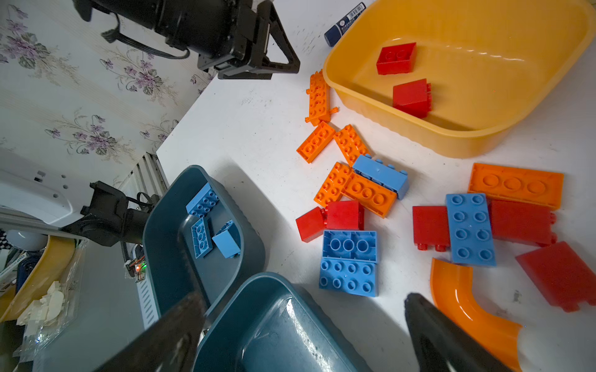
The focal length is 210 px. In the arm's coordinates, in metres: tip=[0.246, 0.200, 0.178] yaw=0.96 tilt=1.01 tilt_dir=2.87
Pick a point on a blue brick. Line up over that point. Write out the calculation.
Blue brick: at (470, 233)
Spot straight below the gripper: (368, 297)
Gap right in the picture ≈ 0.101 m
Gap up in the picture ≈ 0.049 m
Picture right, in the arm's axes = (cos(yaw), sin(yaw)) = (cos(0.96), sin(0.96)) = (0.574, 0.819)
Picture up, in the arm's axes = (-sin(yaw), cos(yaw)) = (-0.819, 0.574)
Move = gap right × picture right + gap up × picture up = 0.101 × (0.574, 0.819) + 0.049 × (-0.819, 0.574) = (0.018, 0.111) m
Target = tip + move = (0.246, 0.200) + (0.018, 0.111) = (0.264, 0.311) m
Length of the move = √(0.018² + 0.111²) = 0.112 m
Lined up to begin with (within 0.02 m)? 0.112 ≥ 0.02, so no
